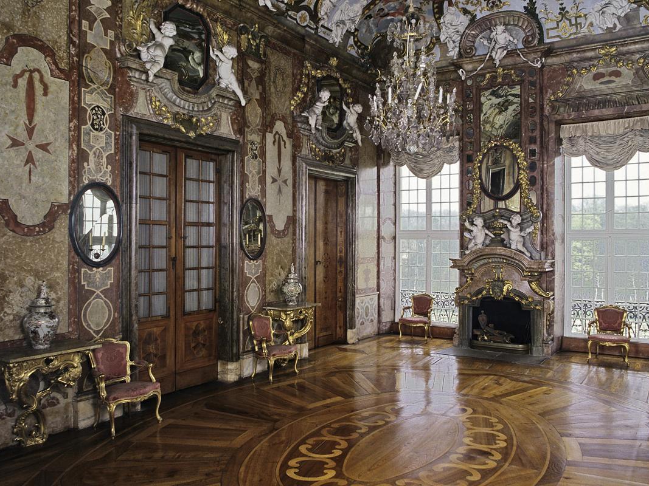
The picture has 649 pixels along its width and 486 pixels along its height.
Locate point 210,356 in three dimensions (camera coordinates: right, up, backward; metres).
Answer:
(-1.49, -1.50, -6.96)

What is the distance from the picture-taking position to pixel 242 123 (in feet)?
23.2

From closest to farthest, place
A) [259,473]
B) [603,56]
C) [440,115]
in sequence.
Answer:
[259,473], [440,115], [603,56]

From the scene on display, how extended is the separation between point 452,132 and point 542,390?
4.96 m

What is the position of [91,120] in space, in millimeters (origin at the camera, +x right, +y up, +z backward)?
(-2328, 1226, -5334)

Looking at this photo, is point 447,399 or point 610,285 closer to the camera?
point 447,399

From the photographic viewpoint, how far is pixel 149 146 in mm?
6118

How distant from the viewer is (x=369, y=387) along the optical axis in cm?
653

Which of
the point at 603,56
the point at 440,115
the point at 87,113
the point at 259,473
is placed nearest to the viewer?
the point at 259,473

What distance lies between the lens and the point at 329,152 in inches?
347

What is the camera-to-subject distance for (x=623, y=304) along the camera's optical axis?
27.4ft

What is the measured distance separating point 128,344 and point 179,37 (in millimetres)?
3546

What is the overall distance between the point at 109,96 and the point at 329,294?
504cm

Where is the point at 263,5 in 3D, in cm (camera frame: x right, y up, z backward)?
(-83, 321, -712)

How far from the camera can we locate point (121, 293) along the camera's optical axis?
5.59 meters

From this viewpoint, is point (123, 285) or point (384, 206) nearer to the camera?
point (123, 285)

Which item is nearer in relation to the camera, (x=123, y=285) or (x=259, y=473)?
(x=259, y=473)

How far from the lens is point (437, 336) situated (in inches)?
389

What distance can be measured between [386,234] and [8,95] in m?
6.90

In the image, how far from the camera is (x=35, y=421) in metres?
4.81

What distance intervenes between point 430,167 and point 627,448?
243 inches

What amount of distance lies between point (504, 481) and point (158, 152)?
16.2ft

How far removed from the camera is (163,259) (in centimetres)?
632
